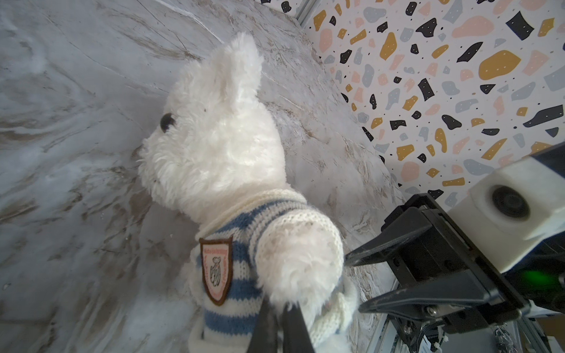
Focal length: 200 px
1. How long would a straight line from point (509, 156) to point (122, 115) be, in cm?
Roughly 81 centimetres
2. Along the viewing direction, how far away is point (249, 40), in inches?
Roughly 6 inches
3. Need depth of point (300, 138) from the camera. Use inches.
Roughly 16 inches
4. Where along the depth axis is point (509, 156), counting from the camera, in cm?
Roughly 50 centimetres
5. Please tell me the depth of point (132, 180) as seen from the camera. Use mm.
Roughly 202 millimetres
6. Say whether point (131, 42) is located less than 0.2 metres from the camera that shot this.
No
